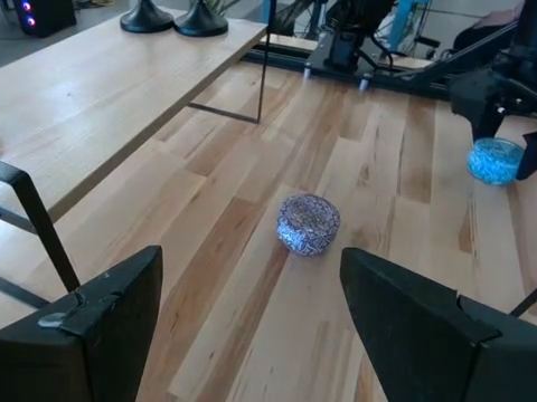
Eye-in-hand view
the purple patterned tin located at x=308, y=221 aperture needed = 61 mm
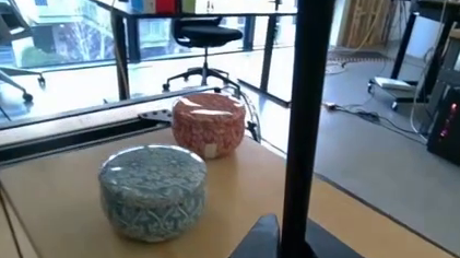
the teal patterned round tin aperture needed = 58 mm
